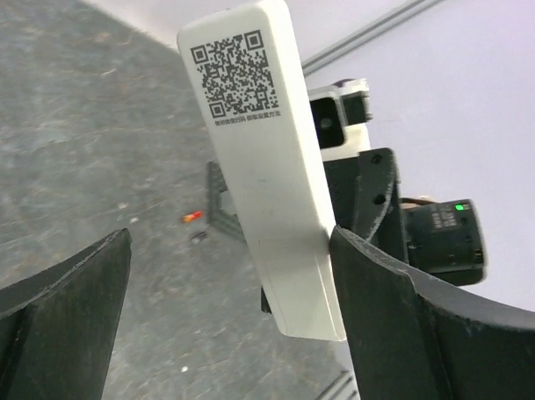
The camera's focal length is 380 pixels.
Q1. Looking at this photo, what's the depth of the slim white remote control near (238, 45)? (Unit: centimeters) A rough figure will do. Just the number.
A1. 12

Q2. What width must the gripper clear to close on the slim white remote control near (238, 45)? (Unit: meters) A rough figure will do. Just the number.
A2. 0.04

